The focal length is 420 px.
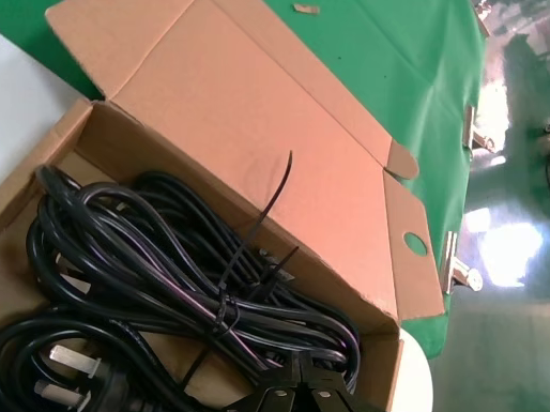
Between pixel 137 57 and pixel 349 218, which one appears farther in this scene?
pixel 349 218

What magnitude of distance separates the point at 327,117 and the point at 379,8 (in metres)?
0.214

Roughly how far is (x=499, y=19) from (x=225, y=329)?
3.832m

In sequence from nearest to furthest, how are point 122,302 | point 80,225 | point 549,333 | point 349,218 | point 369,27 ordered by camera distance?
point 80,225
point 122,302
point 349,218
point 369,27
point 549,333

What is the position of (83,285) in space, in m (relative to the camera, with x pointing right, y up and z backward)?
(-0.088, -0.037, -0.192)

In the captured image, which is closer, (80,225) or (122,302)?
(80,225)

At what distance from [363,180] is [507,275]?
96.76 inches

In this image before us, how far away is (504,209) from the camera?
2568 mm

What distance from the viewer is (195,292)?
19.4cm

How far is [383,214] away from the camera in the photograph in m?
0.358

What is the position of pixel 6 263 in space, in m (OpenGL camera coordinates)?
(-0.130, -0.028, -0.202)

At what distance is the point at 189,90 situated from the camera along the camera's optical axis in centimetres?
25.2

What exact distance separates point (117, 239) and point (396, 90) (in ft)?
1.299

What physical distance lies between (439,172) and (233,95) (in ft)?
1.011

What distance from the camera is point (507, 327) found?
2288mm

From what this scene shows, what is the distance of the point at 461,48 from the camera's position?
0.616m

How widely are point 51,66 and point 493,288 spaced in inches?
98.41

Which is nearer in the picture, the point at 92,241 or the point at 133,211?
the point at 92,241

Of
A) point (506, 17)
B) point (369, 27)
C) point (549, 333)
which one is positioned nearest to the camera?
point (369, 27)

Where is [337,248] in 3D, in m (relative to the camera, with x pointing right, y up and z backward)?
(0.042, -0.029, -0.280)

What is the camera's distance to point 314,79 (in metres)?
0.384

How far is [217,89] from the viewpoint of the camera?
27.3 cm

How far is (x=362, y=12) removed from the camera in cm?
47.4
